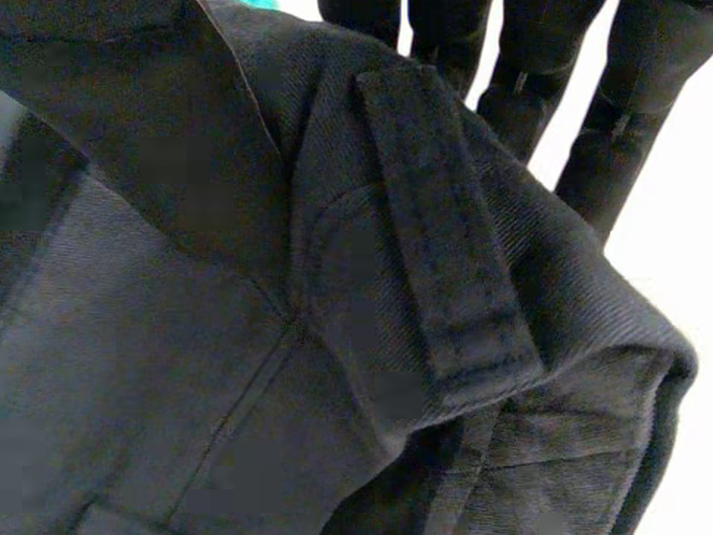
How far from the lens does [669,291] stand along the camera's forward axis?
1.953 feet

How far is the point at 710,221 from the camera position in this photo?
1.885ft

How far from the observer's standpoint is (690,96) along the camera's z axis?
1.955 feet

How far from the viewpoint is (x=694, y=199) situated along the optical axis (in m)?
0.587

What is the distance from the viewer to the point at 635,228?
62.3 centimetres

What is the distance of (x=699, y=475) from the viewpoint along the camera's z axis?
56.2 centimetres

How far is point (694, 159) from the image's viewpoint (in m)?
0.589

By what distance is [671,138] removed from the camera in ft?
1.986

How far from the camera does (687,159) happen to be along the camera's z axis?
1.948 ft
